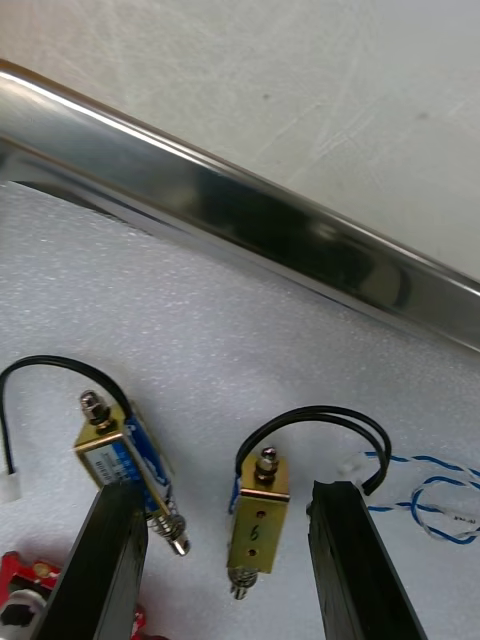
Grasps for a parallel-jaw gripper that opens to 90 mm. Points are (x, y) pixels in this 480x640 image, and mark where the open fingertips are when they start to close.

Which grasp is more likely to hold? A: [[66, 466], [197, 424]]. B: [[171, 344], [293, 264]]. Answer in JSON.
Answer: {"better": "A", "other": "misses"}

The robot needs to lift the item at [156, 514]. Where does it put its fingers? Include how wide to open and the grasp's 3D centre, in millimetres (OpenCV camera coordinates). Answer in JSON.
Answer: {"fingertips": [[86, 481], [196, 431]], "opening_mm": 37, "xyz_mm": [-26, 42, 112]}

